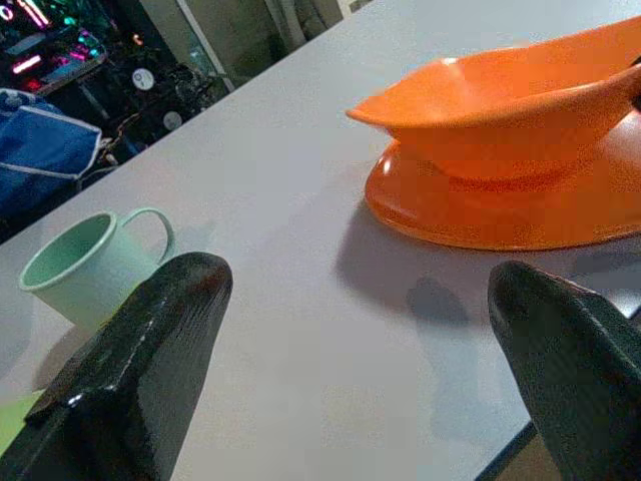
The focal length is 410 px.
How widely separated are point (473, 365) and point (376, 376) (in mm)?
47

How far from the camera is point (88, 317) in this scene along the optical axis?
0.294m

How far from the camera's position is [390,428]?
18.0cm

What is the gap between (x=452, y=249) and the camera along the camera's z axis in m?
0.240

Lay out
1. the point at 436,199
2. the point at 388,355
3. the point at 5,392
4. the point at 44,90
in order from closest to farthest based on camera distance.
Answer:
1. the point at 388,355
2. the point at 436,199
3. the point at 5,392
4. the point at 44,90

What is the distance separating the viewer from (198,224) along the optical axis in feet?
1.321

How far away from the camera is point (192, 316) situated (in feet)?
0.251

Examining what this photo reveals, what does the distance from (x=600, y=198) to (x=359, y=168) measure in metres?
0.182

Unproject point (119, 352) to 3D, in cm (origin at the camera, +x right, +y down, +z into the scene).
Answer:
(-3.1, 1.7, 6.0)

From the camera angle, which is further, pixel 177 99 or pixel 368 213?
pixel 177 99

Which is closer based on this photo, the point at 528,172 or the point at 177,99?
the point at 528,172

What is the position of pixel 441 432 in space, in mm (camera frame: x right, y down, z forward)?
(48, 81, 170)

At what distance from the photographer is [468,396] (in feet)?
0.578

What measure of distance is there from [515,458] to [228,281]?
139 mm

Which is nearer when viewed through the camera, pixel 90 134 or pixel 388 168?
pixel 388 168

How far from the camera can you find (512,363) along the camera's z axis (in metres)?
0.090

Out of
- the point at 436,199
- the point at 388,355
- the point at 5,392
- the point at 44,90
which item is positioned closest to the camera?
the point at 388,355

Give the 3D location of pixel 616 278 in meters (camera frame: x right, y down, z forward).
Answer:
(0.133, 0.018, 0.187)

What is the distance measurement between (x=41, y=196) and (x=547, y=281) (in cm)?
85.8

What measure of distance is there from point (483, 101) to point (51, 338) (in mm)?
410

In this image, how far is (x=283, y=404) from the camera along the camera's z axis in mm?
213

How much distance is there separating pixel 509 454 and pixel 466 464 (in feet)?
0.058

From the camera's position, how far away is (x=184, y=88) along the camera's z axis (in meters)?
0.826
